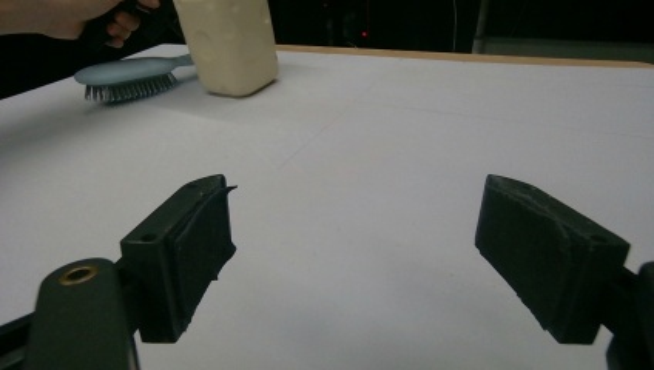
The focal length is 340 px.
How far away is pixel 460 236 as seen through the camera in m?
0.19

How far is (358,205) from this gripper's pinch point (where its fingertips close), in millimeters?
107

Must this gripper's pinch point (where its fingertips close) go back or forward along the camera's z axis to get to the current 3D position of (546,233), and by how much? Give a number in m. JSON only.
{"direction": "back", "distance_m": 0.039}

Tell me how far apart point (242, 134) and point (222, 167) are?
5.5 centimetres

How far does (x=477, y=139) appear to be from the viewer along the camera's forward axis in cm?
26.8

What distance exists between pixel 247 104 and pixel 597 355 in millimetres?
351

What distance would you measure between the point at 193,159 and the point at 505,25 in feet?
4.95

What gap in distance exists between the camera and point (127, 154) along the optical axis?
1.015ft

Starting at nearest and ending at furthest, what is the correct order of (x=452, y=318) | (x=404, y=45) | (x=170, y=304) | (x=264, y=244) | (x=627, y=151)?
(x=170, y=304) < (x=452, y=318) < (x=264, y=244) < (x=627, y=151) < (x=404, y=45)

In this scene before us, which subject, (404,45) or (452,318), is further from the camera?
(404,45)

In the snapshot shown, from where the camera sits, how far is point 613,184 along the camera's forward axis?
0.21 meters

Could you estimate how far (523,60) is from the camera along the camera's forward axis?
0.41 m

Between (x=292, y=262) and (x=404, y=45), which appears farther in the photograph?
(x=404, y=45)

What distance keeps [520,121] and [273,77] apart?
27.8 centimetres

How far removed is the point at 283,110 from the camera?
0.35 m

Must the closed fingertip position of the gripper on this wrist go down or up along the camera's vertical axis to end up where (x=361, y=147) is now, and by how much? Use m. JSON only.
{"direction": "up", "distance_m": 0.037}

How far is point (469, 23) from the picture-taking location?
1445 millimetres

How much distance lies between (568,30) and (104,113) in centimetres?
155.0

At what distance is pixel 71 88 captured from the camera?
49.9 centimetres

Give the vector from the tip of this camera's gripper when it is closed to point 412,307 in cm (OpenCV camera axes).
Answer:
(3.2, 5.1, 4.4)

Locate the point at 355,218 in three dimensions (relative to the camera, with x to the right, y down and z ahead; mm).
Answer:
(18, 21, 209)

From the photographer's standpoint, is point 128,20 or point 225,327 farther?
point 128,20

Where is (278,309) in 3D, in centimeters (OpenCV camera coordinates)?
(-2.3, 6.1, 16.4)

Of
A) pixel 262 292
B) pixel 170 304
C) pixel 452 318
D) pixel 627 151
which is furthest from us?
pixel 627 151

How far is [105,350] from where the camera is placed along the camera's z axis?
0.05m

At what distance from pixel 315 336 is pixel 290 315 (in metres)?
0.02

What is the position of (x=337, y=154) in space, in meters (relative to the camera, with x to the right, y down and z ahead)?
(0.009, -0.024, 0.271)
